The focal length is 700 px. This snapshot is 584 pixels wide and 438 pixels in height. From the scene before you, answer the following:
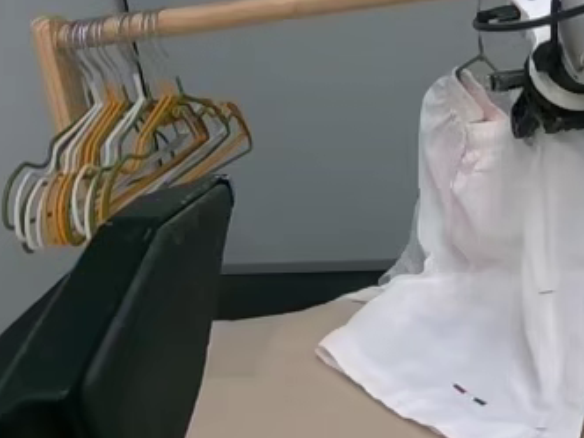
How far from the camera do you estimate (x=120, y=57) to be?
720 mm

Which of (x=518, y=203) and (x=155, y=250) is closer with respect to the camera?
(x=155, y=250)

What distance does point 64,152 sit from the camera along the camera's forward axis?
0.683 m

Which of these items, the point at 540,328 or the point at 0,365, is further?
the point at 540,328

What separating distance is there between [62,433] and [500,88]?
1.687ft

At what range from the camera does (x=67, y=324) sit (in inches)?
2.77

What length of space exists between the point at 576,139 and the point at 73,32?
0.488 meters

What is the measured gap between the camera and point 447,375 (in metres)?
0.545

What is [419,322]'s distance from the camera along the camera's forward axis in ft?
2.087

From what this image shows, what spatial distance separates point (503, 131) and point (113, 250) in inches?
21.34

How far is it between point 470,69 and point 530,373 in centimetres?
26.3

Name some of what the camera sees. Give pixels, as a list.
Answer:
- shorts [511, 284]

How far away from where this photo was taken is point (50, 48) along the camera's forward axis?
708mm

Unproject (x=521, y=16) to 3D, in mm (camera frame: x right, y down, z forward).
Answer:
(167, -148, 478)

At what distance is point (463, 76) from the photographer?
23.37 inches

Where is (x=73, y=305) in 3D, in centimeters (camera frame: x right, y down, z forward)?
(-2.1, 0.8, 7.2)

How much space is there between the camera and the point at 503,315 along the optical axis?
604mm

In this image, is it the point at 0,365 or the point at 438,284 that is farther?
the point at 438,284
